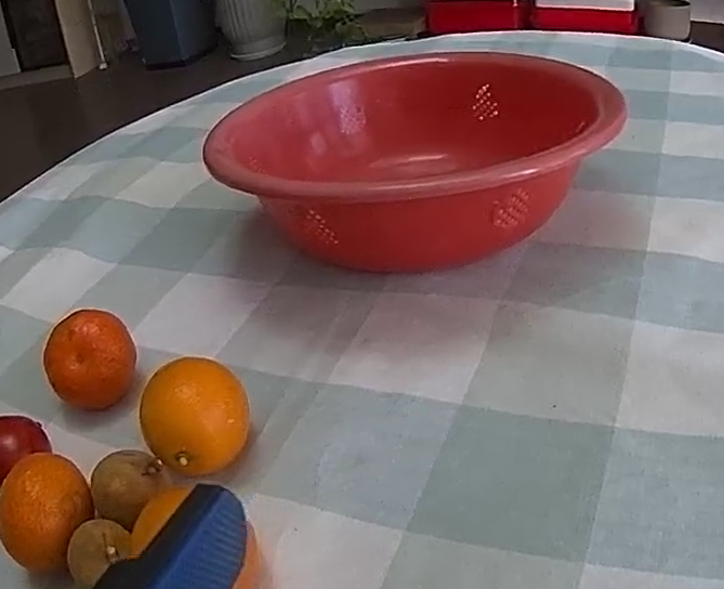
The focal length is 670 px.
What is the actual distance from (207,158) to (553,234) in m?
0.161

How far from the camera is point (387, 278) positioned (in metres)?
0.294

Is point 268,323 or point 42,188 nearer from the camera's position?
point 268,323

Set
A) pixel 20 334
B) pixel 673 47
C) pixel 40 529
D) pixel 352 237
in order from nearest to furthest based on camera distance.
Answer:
pixel 40 529 → pixel 352 237 → pixel 20 334 → pixel 673 47

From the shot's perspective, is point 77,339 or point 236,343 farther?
point 236,343

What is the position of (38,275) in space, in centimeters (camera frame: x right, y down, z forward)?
(-19.0, -1.1, 35.5)

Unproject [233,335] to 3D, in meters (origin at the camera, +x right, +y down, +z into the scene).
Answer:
(-0.056, 0.017, 0.283)

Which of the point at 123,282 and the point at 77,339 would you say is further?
the point at 123,282

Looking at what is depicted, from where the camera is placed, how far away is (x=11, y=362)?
0.295 meters

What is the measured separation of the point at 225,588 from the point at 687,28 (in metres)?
2.267

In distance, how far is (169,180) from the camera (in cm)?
42.1

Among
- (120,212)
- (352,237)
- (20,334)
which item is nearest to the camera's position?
(352,237)

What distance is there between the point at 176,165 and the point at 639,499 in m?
0.365

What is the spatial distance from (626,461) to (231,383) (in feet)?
0.426

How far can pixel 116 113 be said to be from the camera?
7.485 feet

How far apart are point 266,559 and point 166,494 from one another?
0.037 m

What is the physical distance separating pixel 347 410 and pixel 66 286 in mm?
197

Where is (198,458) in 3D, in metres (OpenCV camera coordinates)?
(-0.054, 0.052, 0.207)

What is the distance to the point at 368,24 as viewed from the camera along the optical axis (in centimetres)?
229.6

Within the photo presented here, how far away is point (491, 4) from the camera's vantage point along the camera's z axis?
6.851ft

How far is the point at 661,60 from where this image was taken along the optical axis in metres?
0.488

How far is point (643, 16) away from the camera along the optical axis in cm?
191.4

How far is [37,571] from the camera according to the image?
0.182 m
